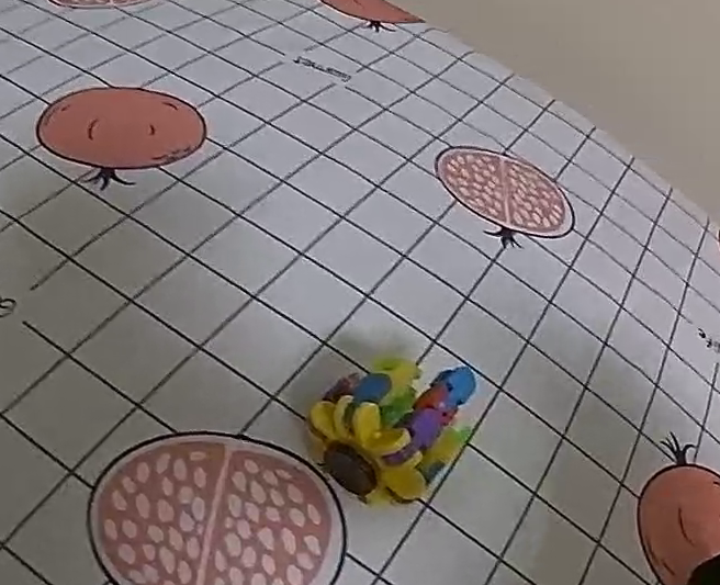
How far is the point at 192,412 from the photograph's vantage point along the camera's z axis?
19.5cm

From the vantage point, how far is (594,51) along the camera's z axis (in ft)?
1.285

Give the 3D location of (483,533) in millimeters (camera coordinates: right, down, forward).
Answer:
(39, 74, 198)

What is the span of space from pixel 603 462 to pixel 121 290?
0.180 meters

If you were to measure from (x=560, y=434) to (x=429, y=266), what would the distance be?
3.22 inches

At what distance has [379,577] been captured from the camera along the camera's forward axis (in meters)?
0.178

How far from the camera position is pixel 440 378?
7.37 inches

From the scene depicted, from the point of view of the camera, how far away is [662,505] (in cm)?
22.8

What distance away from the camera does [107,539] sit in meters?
0.162

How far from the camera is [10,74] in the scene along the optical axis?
278mm

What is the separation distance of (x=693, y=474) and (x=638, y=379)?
0.046 m

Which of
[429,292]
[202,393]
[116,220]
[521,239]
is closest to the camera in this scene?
[202,393]

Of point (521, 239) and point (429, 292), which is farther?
point (521, 239)

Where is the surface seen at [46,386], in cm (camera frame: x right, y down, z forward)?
(-9.4, 2.5, 18.6)

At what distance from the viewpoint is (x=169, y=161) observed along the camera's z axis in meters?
0.263

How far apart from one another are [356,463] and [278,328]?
0.066 meters

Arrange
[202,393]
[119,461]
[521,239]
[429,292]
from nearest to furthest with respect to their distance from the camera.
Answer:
[119,461]
[202,393]
[429,292]
[521,239]

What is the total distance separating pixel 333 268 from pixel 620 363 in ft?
0.409

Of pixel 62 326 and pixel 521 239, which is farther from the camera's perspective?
pixel 521 239

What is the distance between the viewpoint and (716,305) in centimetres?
32.3

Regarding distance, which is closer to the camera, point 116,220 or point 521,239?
point 116,220

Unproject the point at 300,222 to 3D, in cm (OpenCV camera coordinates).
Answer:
(-2.3, -2.8, 26.0)

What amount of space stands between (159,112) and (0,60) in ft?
0.302
